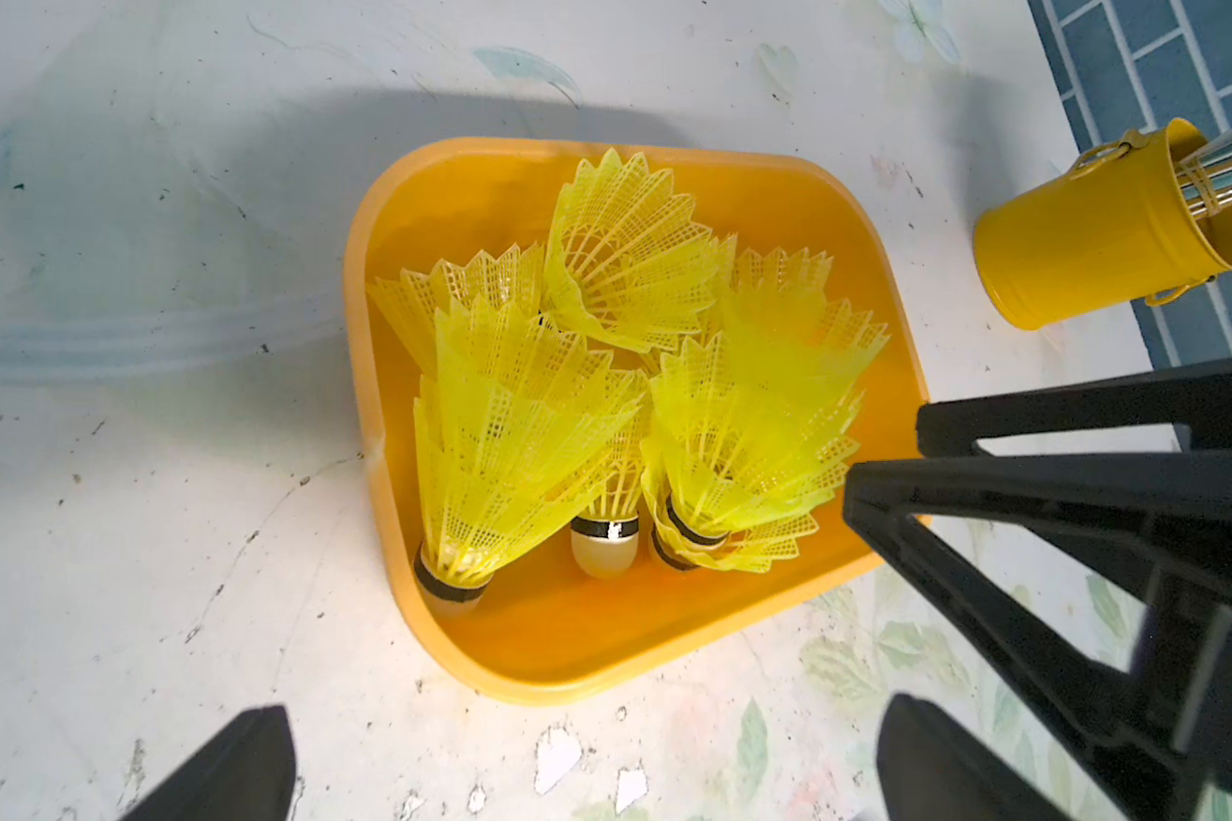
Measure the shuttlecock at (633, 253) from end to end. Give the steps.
Real size ≈ 6.5 cm
Endpoints: (600, 342), (666, 170)
Size in the image = √((666 − 600)² + (342 − 170)²) = 184 px
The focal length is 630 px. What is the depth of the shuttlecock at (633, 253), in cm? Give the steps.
Distance = focal length × real size / size in the image = 630 × 6.5 / 184 = 22.3 cm
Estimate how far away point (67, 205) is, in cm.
20.6
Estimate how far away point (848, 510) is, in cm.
17.9
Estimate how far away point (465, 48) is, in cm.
29.5
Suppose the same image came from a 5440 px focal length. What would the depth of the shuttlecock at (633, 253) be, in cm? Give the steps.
Distance = focal length × real size / size in the image = 5440 × 6.5 / 184 = 192.2 cm
